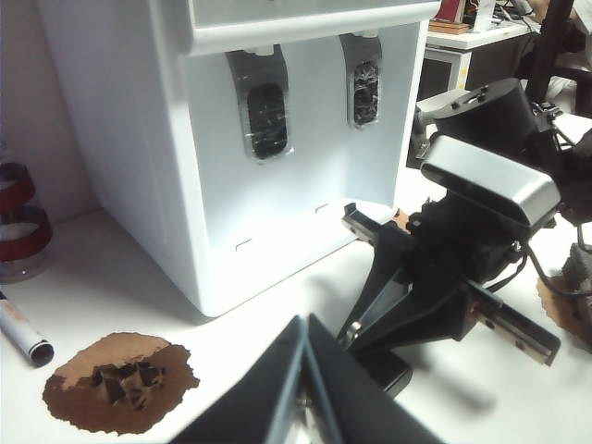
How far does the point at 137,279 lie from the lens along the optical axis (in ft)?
1.34

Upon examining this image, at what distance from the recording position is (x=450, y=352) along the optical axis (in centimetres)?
33.4

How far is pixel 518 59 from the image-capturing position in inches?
79.26

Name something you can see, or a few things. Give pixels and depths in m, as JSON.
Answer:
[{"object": "box", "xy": [394, 373], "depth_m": 0.297}]

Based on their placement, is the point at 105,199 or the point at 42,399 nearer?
the point at 42,399

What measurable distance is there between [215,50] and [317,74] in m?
0.13

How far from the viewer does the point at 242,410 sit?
66mm

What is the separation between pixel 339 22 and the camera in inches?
11.72

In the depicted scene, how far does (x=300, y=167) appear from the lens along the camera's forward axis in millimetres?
405

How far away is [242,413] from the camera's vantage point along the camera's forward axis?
66mm

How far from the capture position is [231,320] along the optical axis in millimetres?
354

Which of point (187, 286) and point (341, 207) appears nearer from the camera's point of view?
point (187, 286)

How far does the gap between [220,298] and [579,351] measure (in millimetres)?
295

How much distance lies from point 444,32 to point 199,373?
1.74 m

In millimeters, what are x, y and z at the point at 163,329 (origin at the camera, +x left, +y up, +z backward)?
(118, -89, -353)

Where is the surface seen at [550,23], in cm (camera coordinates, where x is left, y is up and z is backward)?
(-45.3, 36.7, -77.1)

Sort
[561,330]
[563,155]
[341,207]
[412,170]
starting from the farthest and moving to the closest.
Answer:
[412,170] → [341,207] → [561,330] → [563,155]

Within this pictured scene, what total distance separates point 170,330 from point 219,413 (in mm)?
307
